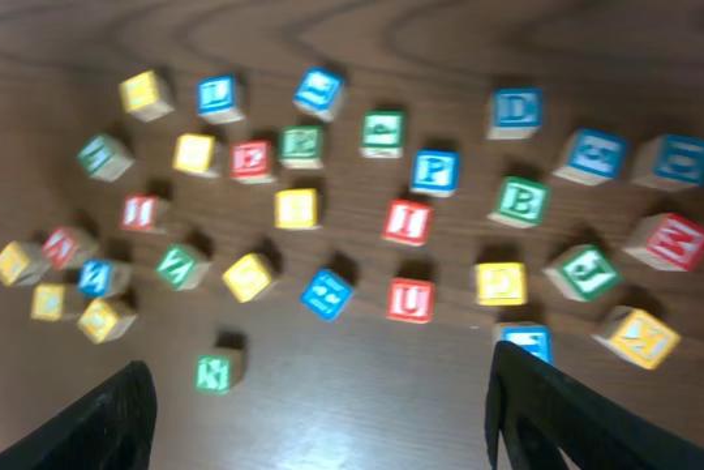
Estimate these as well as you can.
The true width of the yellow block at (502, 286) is 3.3 centimeters.
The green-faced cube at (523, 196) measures 3.3 centimeters across.
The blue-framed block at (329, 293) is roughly 3.2 centimeters across.
